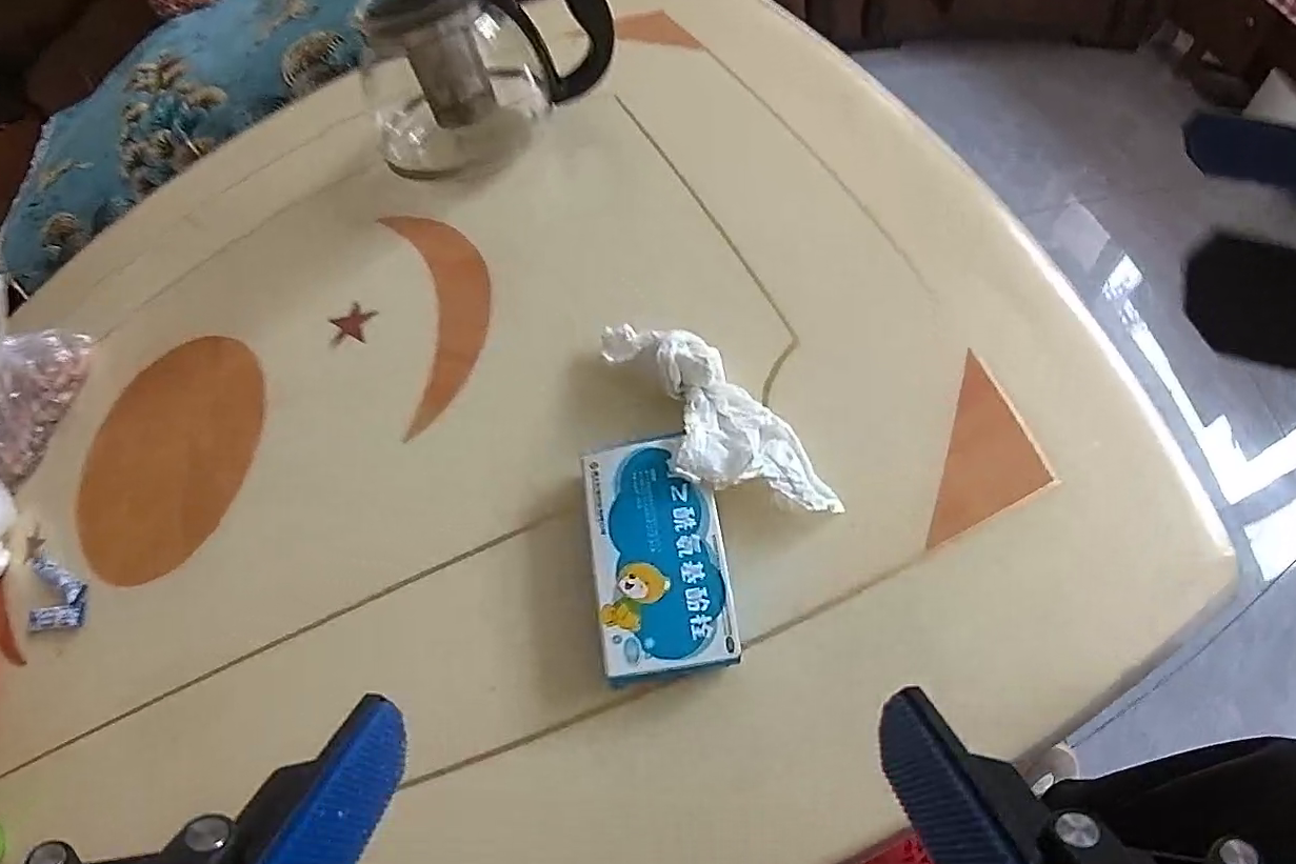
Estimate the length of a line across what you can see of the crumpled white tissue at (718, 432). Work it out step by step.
Actual size ≈ 13.9 cm
Endpoints: (618, 328), (793, 510)
Apparent size = sqrt((793 - 618)^2 + (510 - 328)^2) = 252 px
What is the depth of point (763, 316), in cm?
36.6
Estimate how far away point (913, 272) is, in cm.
37.1
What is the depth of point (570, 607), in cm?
32.2
